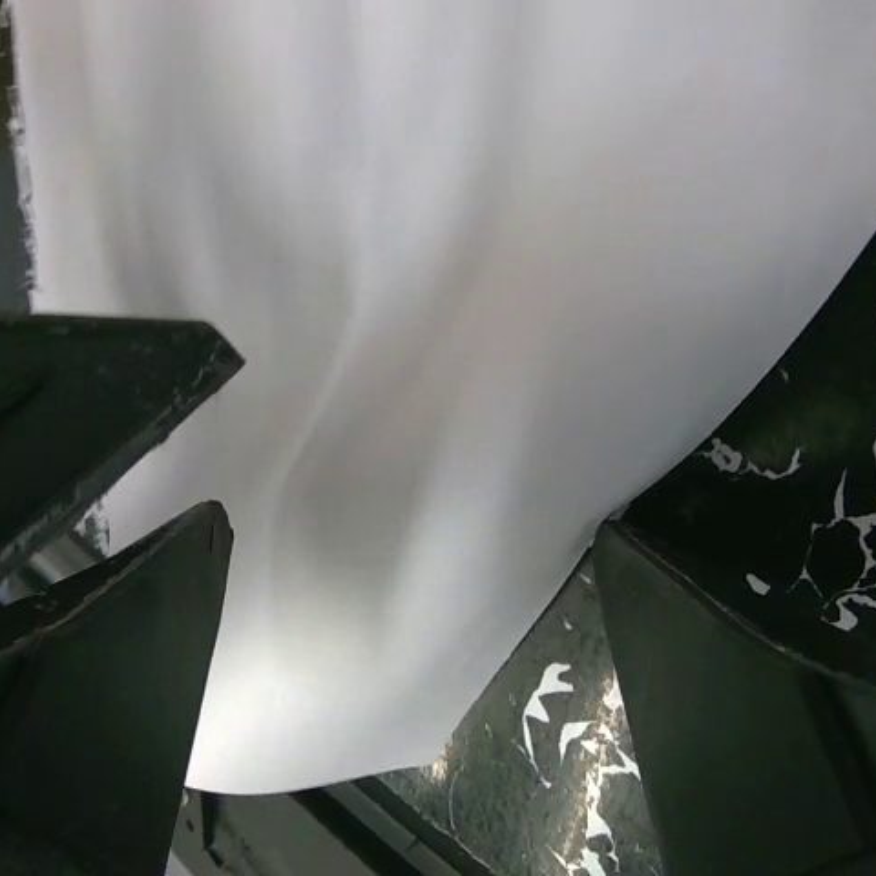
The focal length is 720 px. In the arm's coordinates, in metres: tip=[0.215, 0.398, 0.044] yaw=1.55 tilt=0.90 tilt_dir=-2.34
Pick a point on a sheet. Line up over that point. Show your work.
Sheet: pixel (504, 241)
Spot straight below the gripper: (471, 507)
Offset right in the image ≈ 0.005 m
Offset up in the image ≈ 0.058 m
Image right, in the arm's axes = (cos(yaw), sin(yaw)) = (cos(1.55), sin(1.55)) = (0.021, 1.000)
Image up, in the arm's axes = (-sin(yaw), cos(yaw)) = (-1.000, 0.021)
Move = offset right × image right + offset up × image up = 0.005 × (0.021, 1.000) + 0.058 × (-1.000, 0.021) = (-0.058, 0.006) m
New position = tip + move = (0.215, 0.398) + (-0.058, 0.006) = (0.157, 0.404) m
Length of the move = √((-0.058)² + 0.006²) = 0.058 m
Already lined up (within 0.02 m)? 0.058 ≥ 0.02, so no
